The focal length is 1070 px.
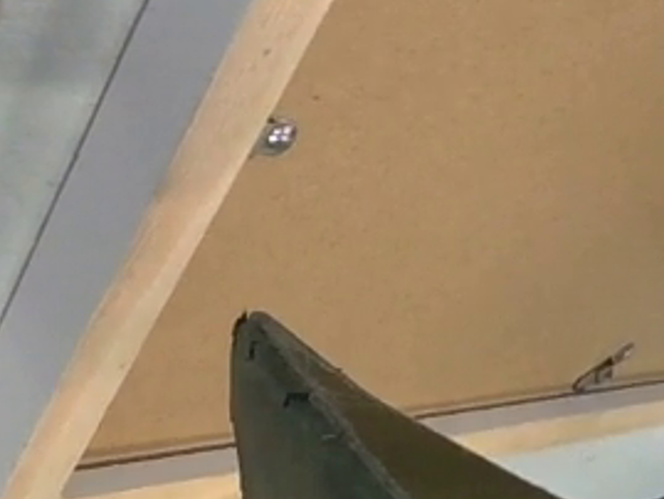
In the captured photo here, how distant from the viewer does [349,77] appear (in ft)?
0.624

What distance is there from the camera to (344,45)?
184mm

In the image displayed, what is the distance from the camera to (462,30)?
201 millimetres

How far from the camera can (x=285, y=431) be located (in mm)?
112

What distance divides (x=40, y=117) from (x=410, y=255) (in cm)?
10.3

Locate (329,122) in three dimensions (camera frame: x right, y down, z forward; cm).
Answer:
(-0.1, -2.3, 19.6)

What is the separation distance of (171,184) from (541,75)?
0.302 ft

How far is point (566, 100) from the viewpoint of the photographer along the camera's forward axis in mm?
239

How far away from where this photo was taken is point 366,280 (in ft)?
0.791

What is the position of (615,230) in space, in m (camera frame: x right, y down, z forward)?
(0.070, -0.005, 0.299)

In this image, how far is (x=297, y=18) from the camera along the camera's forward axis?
0.520 feet

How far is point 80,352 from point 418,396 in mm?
135

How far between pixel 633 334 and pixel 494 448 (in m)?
0.058

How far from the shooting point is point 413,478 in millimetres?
91

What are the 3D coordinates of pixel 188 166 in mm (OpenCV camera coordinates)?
(-22, -13, 166)

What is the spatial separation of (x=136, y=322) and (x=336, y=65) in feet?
0.183

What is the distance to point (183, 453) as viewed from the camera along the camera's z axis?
0.243 m

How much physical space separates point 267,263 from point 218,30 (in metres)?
0.068

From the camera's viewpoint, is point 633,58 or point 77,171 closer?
point 77,171
